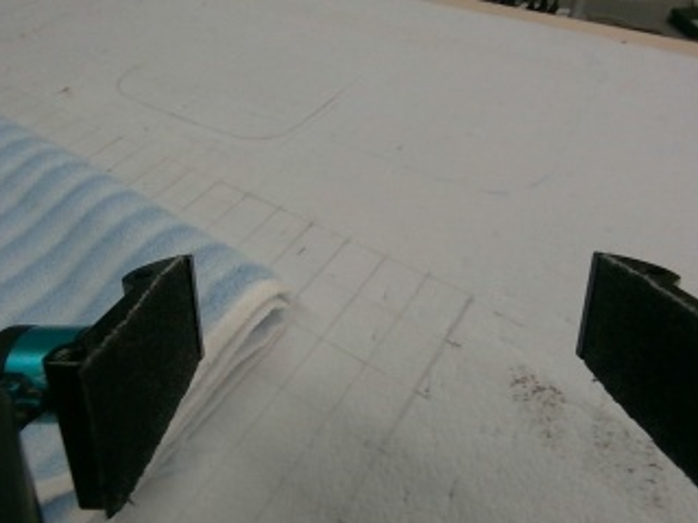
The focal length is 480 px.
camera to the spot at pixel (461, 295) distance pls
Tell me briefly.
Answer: Estimated at 7.4 in.
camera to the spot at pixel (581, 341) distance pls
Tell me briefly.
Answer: Estimated at 3.9 in.
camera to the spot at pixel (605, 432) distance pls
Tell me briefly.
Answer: Estimated at 5.9 in.
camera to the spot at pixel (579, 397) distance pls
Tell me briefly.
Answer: Estimated at 6.2 in.
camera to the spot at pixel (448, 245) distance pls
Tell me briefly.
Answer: Estimated at 8.1 in.
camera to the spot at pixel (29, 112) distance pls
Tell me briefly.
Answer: Estimated at 11.4 in.
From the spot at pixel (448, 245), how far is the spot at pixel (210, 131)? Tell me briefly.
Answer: The distance is about 6.0 in.
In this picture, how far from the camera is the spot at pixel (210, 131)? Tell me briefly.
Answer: Estimated at 10.5 in.
